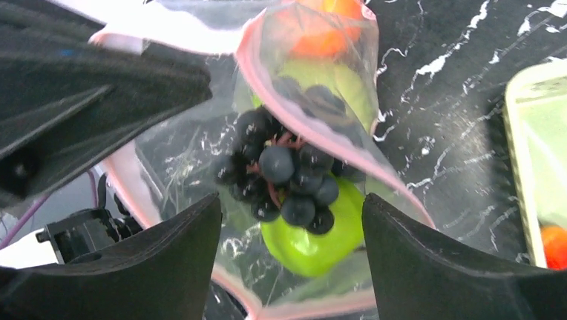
Which would the camera see as farther away: the spot at (467, 25) or the point @ (314, 244)?
spot at (467, 25)
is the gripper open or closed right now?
it's open
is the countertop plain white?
no, it's dark with a speckled, marbled pattern.
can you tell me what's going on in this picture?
a robot's gripper is over an open see-through bag holding dark grapes and green and orange-red produce, on a dark speckled counter.
